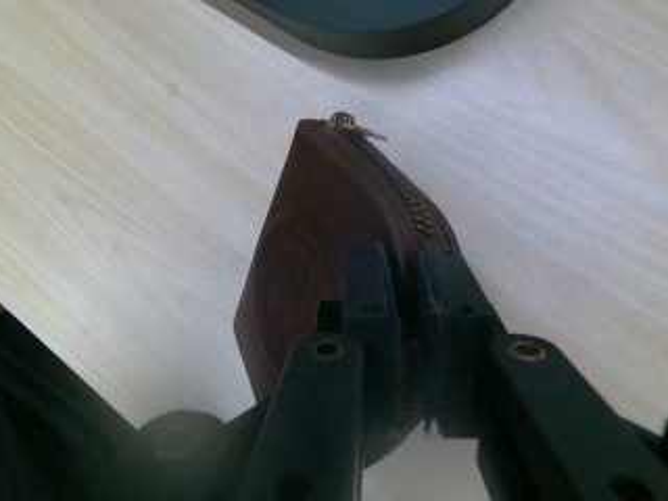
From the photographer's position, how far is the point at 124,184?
22.9 centimetres

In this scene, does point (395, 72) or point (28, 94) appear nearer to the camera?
point (395, 72)

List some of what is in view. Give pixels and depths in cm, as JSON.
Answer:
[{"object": "pouch", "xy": [297, 245], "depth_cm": 16.9}]

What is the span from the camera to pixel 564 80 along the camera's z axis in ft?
0.570

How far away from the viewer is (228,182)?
214mm

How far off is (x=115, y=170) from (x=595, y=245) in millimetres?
222

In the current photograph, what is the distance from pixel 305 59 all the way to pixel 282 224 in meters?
0.079

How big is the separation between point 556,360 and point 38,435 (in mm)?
316

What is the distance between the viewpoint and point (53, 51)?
236 mm

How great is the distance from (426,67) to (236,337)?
5.54 inches

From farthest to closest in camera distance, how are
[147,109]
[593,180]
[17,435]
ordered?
[17,435] > [147,109] > [593,180]

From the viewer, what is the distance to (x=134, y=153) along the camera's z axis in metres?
0.227

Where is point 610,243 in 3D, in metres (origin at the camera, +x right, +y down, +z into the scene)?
(0.110, -0.003, 0.173)

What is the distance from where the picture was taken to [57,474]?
10.74 inches

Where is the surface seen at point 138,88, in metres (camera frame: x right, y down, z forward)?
(-0.094, -0.078, 0.224)

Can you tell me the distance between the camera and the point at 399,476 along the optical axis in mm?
201

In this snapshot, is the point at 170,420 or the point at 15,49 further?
the point at 15,49

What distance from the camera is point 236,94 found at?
0.690ft
